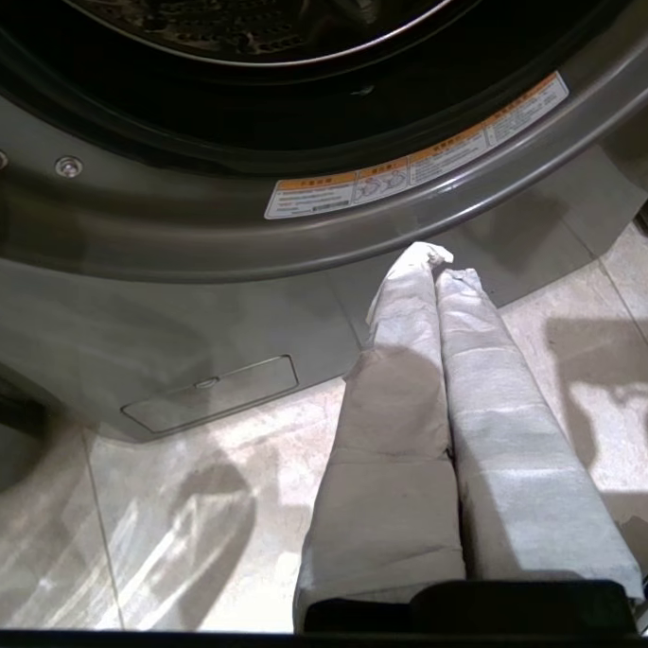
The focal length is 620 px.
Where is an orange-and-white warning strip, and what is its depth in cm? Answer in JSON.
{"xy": [414, 169], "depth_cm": 46.5}
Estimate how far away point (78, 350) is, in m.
0.442
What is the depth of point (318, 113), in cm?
42.6
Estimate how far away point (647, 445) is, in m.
0.713
